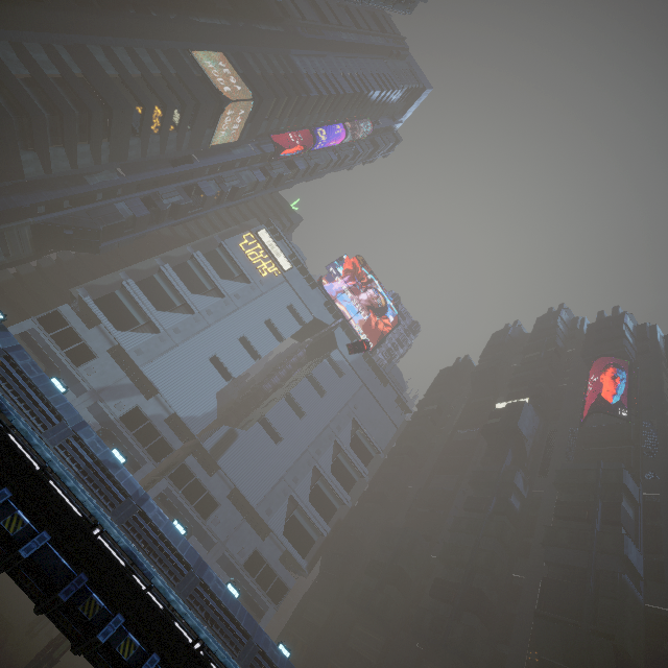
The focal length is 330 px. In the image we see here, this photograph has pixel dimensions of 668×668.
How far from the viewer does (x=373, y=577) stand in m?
46.9

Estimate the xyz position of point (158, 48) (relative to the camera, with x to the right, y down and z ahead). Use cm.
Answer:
(-2346, -3809, 4456)

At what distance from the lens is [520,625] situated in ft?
110

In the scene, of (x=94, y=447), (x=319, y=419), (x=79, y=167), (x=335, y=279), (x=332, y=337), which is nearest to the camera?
(x=94, y=447)

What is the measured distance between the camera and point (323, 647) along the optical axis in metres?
45.6

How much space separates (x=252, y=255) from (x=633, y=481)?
62954 mm

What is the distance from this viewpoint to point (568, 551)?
109 ft

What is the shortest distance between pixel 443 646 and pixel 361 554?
23.8 m

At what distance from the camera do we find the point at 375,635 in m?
41.9

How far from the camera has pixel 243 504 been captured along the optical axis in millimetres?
50375

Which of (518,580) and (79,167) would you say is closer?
(518,580)

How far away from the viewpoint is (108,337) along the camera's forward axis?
4506cm

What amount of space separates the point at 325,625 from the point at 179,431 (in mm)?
34908

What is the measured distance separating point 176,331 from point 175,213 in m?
19.5

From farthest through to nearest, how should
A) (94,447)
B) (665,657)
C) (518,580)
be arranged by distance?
(518,580) → (665,657) → (94,447)

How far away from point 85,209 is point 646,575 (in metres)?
74.0

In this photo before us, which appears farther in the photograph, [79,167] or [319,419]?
[319,419]

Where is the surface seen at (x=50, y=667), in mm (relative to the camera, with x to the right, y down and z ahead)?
(-22404, 26365, 26406)

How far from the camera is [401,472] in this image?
65.4 meters

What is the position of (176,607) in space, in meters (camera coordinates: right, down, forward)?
(-3.88, 6.77, 8.26)

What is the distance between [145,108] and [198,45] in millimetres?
16681

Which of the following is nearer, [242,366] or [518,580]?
[518,580]

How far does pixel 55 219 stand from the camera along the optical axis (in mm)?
41844
